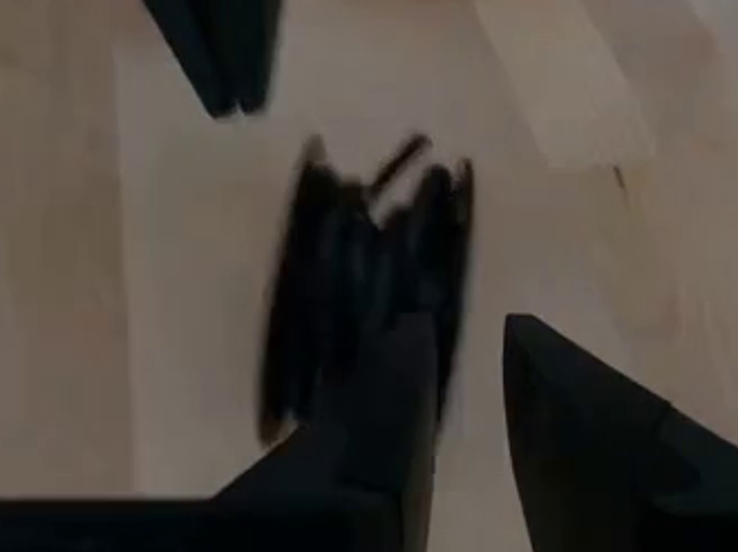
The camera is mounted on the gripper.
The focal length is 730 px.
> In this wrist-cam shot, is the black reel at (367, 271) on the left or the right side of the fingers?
Left.
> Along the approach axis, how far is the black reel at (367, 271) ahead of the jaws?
0.027 metres.
